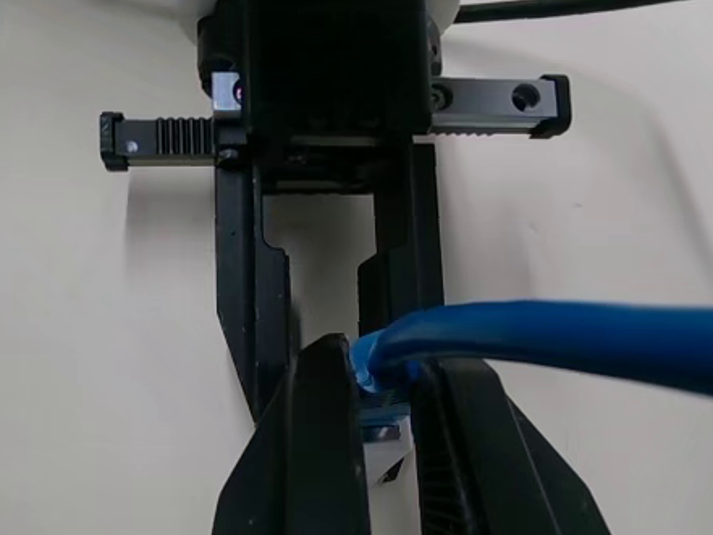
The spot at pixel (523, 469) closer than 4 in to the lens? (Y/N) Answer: Y
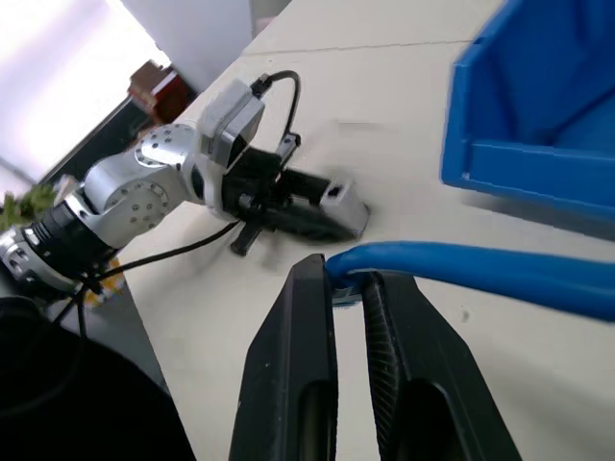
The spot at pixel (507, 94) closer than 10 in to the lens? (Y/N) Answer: Y
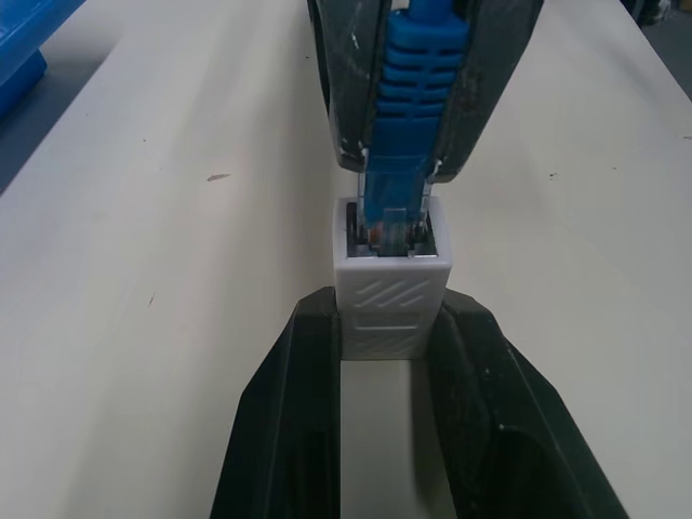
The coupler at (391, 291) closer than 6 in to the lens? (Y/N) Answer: Y
